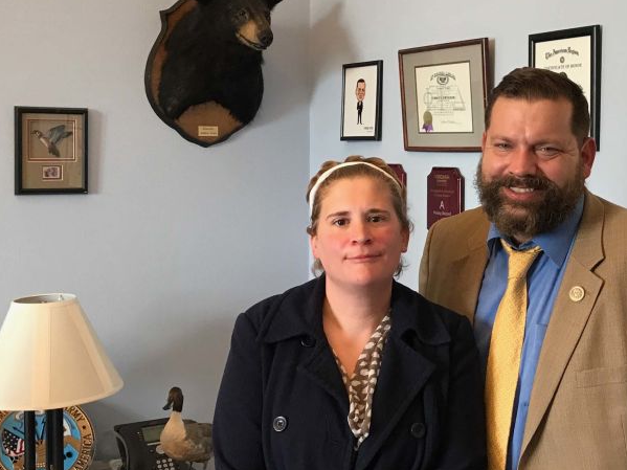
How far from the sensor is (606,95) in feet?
6.47

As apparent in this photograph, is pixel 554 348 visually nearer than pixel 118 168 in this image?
Yes

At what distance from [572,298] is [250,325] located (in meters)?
0.55

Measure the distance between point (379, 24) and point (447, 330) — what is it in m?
1.47

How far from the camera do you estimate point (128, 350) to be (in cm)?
281

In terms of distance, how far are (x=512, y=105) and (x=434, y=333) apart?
404 millimetres

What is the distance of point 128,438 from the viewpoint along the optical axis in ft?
8.48

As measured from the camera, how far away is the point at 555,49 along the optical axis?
2083mm

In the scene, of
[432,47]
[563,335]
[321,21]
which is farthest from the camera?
[321,21]

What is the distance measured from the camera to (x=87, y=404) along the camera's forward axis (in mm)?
2694

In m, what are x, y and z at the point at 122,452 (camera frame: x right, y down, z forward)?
(-0.54, 0.62, 2.59)

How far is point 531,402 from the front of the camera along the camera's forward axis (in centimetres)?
141

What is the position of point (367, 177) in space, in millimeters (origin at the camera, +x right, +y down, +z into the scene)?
(93, -98, 1502)

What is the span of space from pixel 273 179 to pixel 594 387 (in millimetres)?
1814

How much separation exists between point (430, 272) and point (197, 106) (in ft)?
4.42

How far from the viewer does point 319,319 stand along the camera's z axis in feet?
4.99

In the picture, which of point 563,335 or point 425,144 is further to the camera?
point 425,144

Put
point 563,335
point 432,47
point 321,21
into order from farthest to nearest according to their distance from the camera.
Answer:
1. point 321,21
2. point 432,47
3. point 563,335

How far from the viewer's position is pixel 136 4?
275 cm

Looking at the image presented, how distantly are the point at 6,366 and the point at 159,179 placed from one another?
81 centimetres

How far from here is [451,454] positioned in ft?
4.72

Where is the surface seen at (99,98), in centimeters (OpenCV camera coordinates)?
(-65, -42, 272)

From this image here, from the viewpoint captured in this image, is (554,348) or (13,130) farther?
(13,130)
